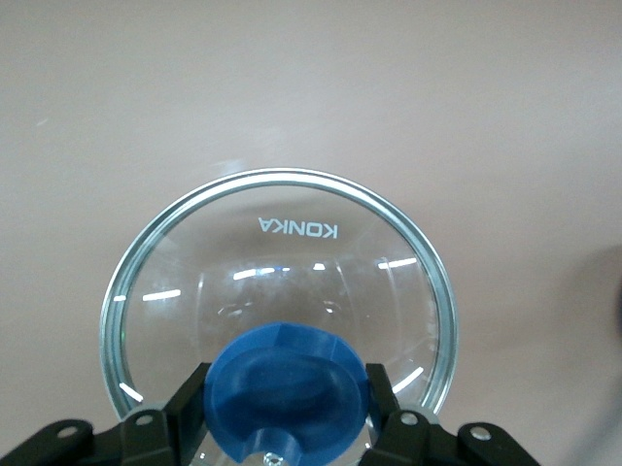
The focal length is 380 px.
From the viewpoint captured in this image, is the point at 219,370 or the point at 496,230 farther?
the point at 496,230

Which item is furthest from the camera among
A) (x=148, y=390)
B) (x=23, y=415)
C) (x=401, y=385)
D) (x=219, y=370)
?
(x=23, y=415)

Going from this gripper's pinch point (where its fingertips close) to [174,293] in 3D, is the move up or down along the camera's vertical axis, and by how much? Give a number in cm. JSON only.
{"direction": "up", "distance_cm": 2.8}

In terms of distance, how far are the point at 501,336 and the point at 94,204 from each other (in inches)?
16.44

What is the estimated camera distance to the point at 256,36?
0.325m

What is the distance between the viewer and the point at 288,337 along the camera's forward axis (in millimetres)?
140

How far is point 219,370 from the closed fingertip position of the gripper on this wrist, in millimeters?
40

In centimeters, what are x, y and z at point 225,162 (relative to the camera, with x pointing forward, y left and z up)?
(33.8, 7.9, 6.7)

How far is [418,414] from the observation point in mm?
114

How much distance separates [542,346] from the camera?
39.7 cm

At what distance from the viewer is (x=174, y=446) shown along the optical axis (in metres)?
0.117

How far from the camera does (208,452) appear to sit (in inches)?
7.54

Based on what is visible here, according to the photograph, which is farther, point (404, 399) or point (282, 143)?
point (282, 143)

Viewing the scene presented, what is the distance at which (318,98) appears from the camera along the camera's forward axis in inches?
13.27

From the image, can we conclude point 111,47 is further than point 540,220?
No

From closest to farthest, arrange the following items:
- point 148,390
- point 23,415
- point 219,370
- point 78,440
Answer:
point 78,440 → point 219,370 → point 148,390 → point 23,415

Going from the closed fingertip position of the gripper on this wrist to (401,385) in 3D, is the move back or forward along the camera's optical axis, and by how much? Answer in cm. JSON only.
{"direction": "forward", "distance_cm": 5.9}

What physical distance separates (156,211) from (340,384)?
265 millimetres

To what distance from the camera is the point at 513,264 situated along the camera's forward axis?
1.244ft

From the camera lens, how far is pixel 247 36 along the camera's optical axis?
0.324 meters

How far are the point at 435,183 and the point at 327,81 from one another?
139 millimetres

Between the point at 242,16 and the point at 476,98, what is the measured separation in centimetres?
22.4

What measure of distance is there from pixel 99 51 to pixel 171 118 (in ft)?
0.257

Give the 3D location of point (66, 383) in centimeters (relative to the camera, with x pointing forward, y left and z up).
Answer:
(35.6, 23.6, -14.0)

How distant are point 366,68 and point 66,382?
1.336ft

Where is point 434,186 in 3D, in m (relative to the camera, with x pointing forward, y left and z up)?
(0.359, -0.115, 0.048)

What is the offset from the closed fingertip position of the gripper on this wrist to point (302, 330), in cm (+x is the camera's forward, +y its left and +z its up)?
(-2.1, -0.6, 2.7)
